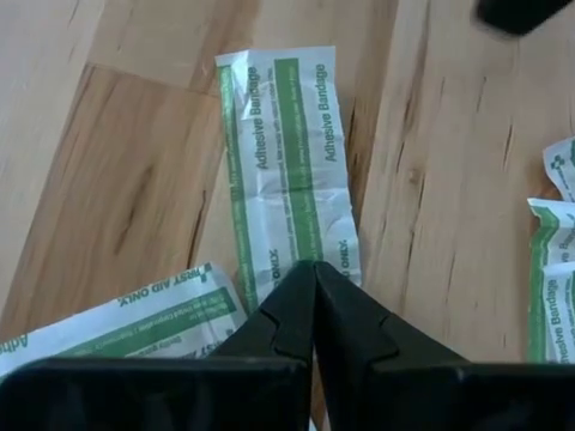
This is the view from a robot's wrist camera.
Can you tell how far the strip sachet seen at column 284, row 168 is from the camera? Measure in cm. Number only. Answer: 10
The point at column 54, row 230 is how far from the camera? Measure in cm. Number only. Answer: 9
Out of the point at column 259, row 325 and the point at column 313, row 108, which is closer in? Answer: point at column 259, row 325
At what distance from the camera does the point at column 227, row 144 appear? Measure in cm. Number only. Answer: 10
how far away is the point at column 0, row 168 from the camera in this shot
Measure in cm. Number only. Answer: 9
In this picture, how far from the camera is the point at column 30, row 277? Measure in cm. Number only. Answer: 9
